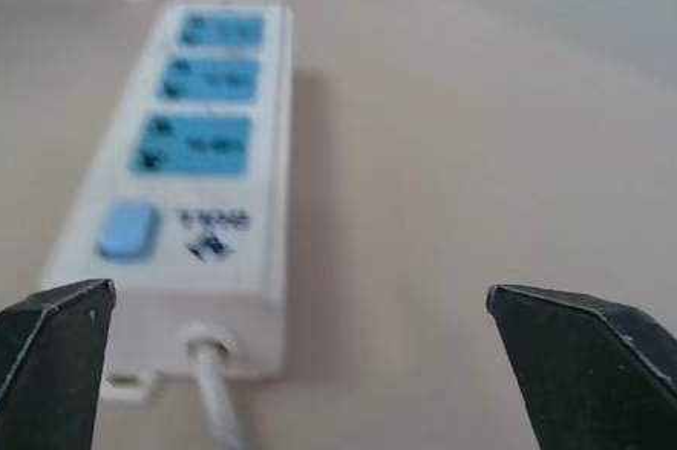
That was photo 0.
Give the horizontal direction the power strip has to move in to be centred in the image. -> right
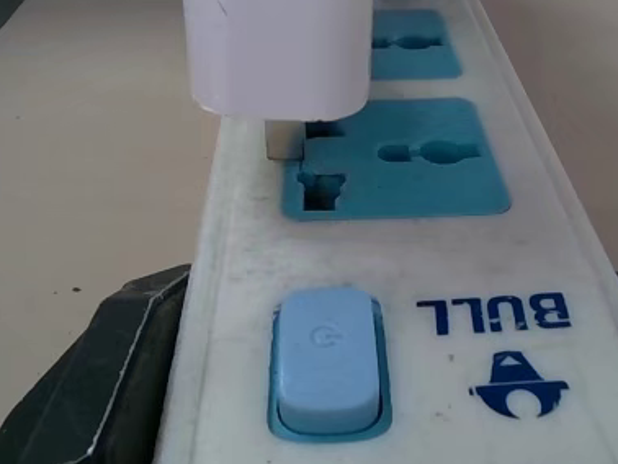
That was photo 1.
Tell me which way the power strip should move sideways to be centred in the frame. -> left
